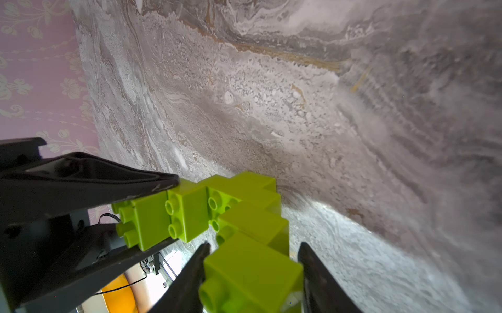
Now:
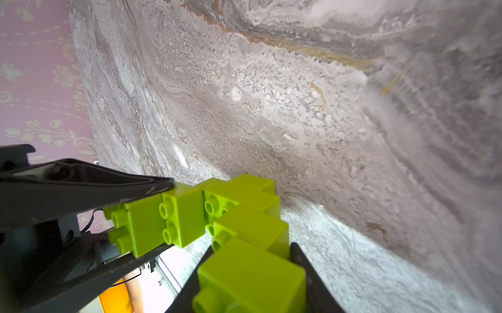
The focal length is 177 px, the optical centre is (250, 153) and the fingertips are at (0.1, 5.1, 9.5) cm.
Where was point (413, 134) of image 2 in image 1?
[379, 126]
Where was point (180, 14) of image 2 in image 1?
[176, 27]
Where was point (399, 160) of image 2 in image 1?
[369, 149]
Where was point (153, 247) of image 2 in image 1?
[158, 241]
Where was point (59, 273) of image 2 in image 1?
[71, 260]
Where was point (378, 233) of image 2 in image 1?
[357, 218]
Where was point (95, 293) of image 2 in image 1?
[105, 282]
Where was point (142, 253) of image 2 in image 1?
[148, 247]
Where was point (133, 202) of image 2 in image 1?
[140, 199]
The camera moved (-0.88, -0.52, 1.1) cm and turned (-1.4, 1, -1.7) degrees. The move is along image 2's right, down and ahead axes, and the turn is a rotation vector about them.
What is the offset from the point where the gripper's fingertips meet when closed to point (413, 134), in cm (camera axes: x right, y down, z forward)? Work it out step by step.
In image 1: (379, 126)
Lens distortion: small
Corrected for the turn = (379, 126) rotated by (1.4, -1, 1.7) degrees = (376, 126)
Disparity in x = 376 - 413 = -37 px
Pixels from centre = 376 - 250 = 126 px
Depth = (focal length · move right - pixels from centre · move ahead) / disparity = (177 · (-0.88) - 126 · 1.1) / (-37) = (-155.76 - 138.6) / (-37) = -294.36 / (-37) = 8.0 cm
Right of the camera = (x - centre x) · depth / focal length = (413 - 250) · 8.0 / 177 = 7.4 cm
Down from the camera = (y - centre y) · depth / focal length = (134 - 153) · 8.0 / 177 = -0.9 cm
Offset = (right, down, depth) - fingertips = (7.4, -0.9, 8.0) - (0.1, 5.1, 9.5) = (7.3, -6.0, -1.5) cm
Would the fingertips close on that exact spot? no
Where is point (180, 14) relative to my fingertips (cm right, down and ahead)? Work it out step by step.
In image 1: (176, 27)
Lens distortion: small
Corrected for the turn = (176, 27) rotated by (1.4, -1, 1.7) degrees = (175, 17)
Disparity in x = 175 - 180 = -5 px, too small to triangulate
Depth by eye ≈ 15.9 cm
Right of the camera ≈ -6.4 cm
Down from the camera ≈ -11.7 cm
Offset = (right, down, depth) - fingertips = (-6.4, -11.7, 15.9) - (0.1, 5.1, 9.5) = (-6.5, -16.8, 6.4) cm
Would the fingertips close on that exact spot? no
